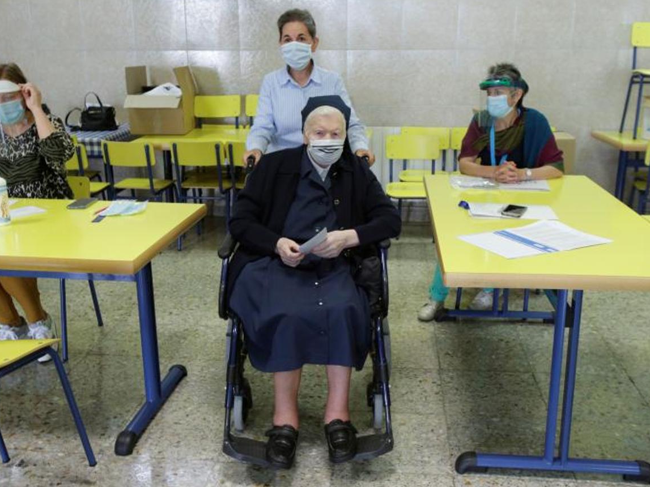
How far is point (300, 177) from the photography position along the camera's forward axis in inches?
95.2

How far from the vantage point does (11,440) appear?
7.80 feet

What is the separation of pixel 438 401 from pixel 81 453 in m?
1.36

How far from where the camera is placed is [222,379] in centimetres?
279

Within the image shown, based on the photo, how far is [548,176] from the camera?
121 inches

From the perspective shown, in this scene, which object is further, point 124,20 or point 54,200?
point 124,20

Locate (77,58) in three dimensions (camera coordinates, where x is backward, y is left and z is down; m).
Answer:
(-5.49, 2.09, -1.57)

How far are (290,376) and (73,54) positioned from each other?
14.3ft

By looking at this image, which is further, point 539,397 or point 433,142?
point 433,142

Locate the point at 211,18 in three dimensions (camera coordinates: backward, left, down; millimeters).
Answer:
(-5258, 916, -1821)

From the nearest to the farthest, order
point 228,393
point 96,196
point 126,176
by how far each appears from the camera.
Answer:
point 228,393 → point 96,196 → point 126,176

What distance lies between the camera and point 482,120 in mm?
3147

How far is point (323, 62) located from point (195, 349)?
2.97m

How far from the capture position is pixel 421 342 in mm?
3136

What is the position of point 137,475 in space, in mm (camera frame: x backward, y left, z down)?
(-2178, 628, 779)

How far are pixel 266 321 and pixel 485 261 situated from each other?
28.2 inches

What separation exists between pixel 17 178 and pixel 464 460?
223 cm

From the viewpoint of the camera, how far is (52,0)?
17.6 ft

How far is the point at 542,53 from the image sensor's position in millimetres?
5050

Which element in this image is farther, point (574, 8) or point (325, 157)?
point (574, 8)

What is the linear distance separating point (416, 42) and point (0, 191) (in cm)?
367

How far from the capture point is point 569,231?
2178mm

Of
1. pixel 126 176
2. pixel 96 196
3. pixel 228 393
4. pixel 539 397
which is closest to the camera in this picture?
pixel 228 393
